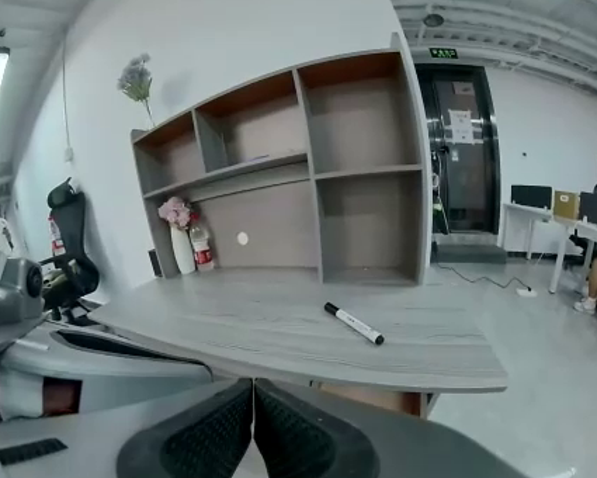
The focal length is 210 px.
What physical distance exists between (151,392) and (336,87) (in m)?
0.727

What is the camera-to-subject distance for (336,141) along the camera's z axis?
601mm

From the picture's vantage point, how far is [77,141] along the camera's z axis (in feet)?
2.999

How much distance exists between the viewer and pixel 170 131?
63.5 centimetres

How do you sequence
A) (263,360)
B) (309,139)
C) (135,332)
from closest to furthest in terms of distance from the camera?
1. (263,360)
2. (135,332)
3. (309,139)

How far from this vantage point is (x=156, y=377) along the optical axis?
67 mm

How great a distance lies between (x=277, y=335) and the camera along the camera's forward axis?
346mm

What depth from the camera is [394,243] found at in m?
0.619

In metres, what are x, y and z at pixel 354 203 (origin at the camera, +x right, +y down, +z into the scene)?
(0.163, -0.105, 0.628)

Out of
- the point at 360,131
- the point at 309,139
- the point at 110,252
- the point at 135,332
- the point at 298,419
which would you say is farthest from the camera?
the point at 110,252

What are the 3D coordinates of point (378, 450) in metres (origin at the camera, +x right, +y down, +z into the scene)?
(0.025, 0.055, 0.040)

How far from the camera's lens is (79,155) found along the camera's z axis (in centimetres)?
93.9

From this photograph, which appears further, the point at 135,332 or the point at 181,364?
the point at 135,332

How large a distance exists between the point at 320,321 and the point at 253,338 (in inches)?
5.14

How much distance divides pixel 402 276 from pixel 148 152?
95.8 centimetres

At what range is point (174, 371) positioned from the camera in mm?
76

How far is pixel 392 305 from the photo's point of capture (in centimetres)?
41.7

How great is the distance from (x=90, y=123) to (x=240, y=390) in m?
1.629

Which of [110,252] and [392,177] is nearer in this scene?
[392,177]

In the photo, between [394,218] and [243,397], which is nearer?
[243,397]

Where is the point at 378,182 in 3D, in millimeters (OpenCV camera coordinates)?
(225, -161, 599)

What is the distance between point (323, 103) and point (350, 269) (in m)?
0.487

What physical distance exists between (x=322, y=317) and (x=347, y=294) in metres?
0.114
